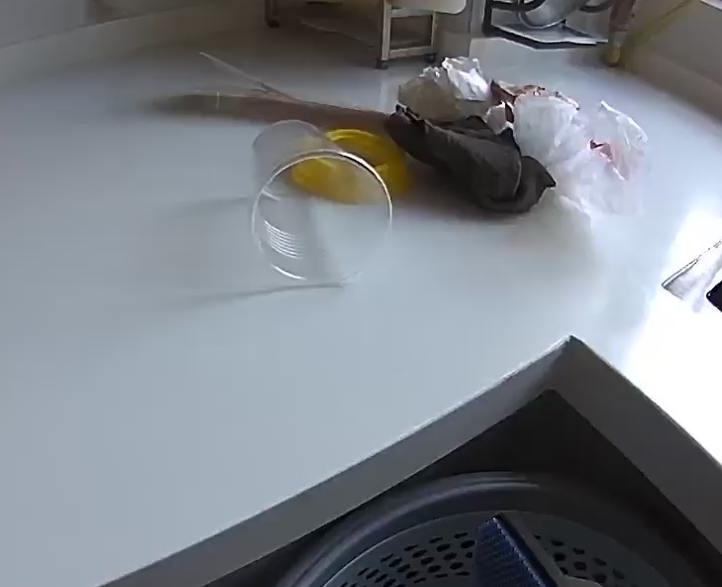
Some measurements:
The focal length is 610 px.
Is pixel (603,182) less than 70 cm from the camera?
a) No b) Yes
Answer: b
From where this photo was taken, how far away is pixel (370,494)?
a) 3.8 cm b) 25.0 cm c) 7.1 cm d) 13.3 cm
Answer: b
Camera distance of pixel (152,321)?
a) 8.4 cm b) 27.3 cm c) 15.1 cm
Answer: b
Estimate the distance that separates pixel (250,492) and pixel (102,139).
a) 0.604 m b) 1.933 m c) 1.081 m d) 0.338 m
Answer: d
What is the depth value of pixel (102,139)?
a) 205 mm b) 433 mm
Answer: b
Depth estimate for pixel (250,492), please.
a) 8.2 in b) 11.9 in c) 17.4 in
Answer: a
